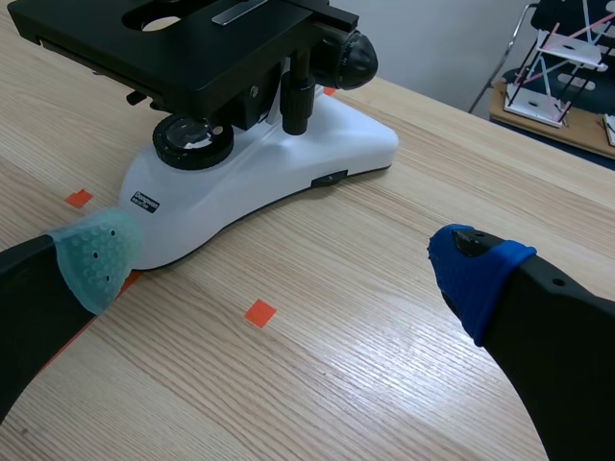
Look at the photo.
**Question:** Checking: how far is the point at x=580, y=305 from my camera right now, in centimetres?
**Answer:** 6.7 centimetres, roughly.

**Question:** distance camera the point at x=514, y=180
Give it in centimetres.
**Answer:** 44.2 centimetres, roughly.

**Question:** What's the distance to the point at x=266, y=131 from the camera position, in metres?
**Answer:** Estimated at 0.341 metres.

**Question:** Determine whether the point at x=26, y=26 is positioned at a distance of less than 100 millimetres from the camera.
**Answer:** No

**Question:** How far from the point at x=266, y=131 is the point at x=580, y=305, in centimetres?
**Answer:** About 30.6 centimetres, straight-line.

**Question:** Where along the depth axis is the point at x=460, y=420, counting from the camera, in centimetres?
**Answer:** About 27.6 centimetres.

